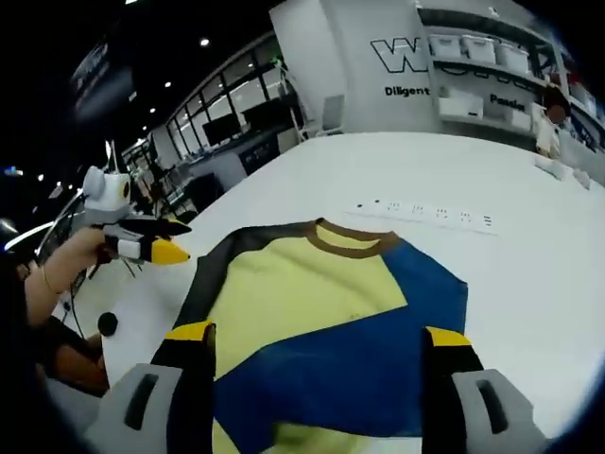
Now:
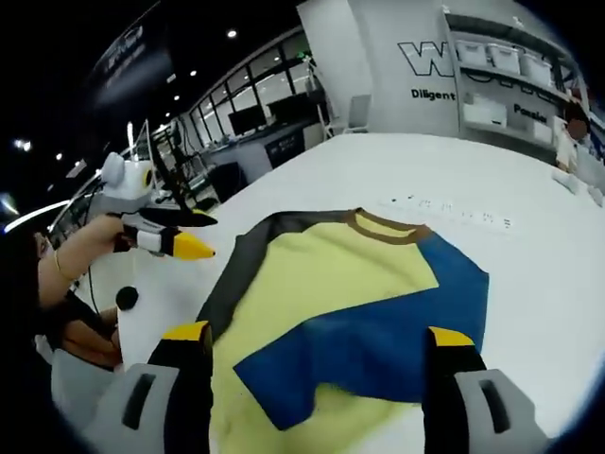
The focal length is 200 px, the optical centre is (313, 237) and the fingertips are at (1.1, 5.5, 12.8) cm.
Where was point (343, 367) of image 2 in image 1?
[302, 397]
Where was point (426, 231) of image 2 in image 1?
[393, 239]
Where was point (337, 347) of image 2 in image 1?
[295, 377]
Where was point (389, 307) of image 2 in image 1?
[352, 331]
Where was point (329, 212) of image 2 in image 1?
[291, 225]
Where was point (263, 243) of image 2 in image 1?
[223, 264]
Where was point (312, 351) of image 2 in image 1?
[270, 381]
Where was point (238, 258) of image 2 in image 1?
[200, 282]
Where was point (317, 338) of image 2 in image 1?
[274, 367]
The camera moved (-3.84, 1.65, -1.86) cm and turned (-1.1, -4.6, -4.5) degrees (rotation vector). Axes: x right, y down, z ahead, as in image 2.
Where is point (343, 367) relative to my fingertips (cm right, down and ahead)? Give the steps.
In image 1: (302, 397)
Lens distortion: too large to triangulate
Depth by eye: about 15.2 cm
Right of the camera: about 2.7 cm
Down from the camera: about 11.8 cm
Offset = (right, down, depth) - fingertips = (2.7, 11.8, 15.2) - (1.1, 5.5, 12.8) = (1.6, 6.3, 2.4) cm
If I closed now, would that point be between the fingertips? no
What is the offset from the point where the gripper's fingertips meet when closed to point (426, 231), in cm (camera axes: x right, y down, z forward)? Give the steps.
In image 1: (393, 239)
Lens distortion: too large to triangulate
Depth by eye: about 26.3 cm
Right of the camera: about 16.8 cm
Down from the camera: about -0.9 cm
Offset = (right, down, depth) - fingertips = (16.8, -0.9, 26.3) - (1.1, 5.5, 12.8) = (15.7, -6.4, 13.5) cm
If I closed now, would that point be between the fingertips? no
